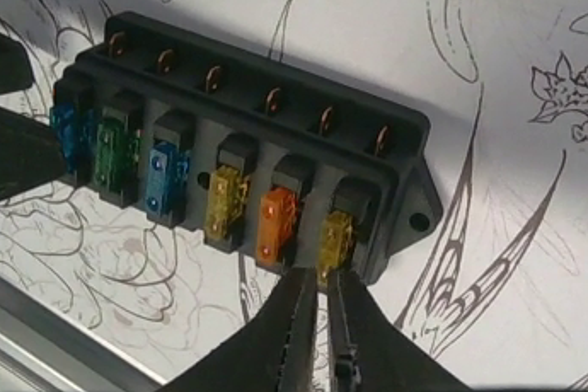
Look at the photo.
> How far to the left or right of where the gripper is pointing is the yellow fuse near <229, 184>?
Left: 19 mm
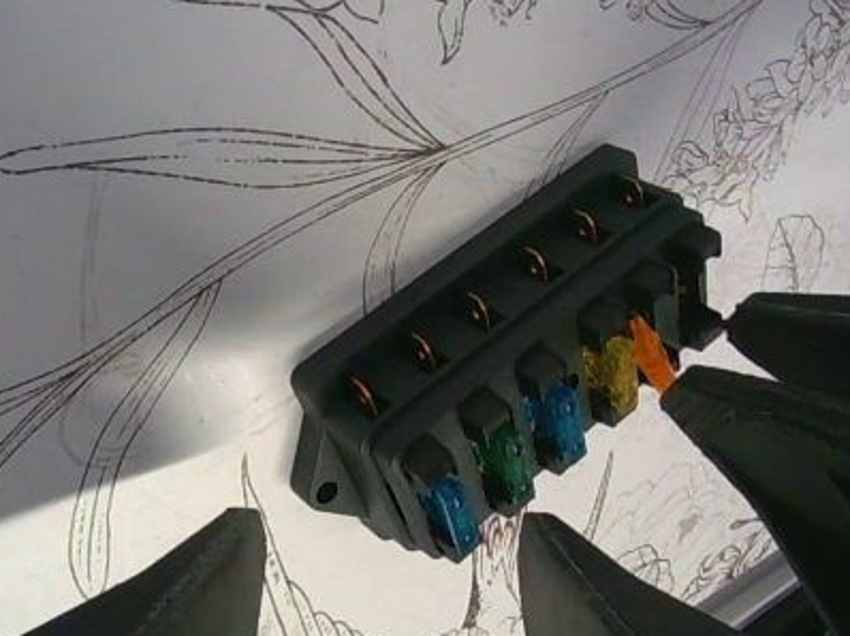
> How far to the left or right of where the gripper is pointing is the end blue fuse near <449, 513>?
Right: 16 mm
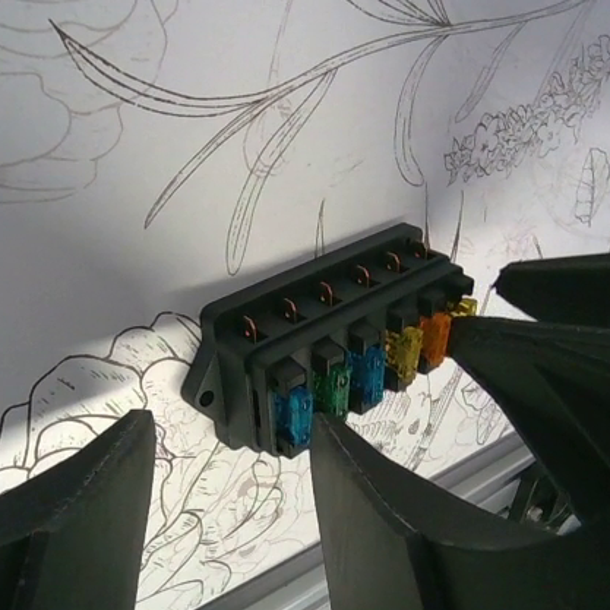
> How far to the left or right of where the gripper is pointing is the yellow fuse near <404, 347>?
Right: 59 mm
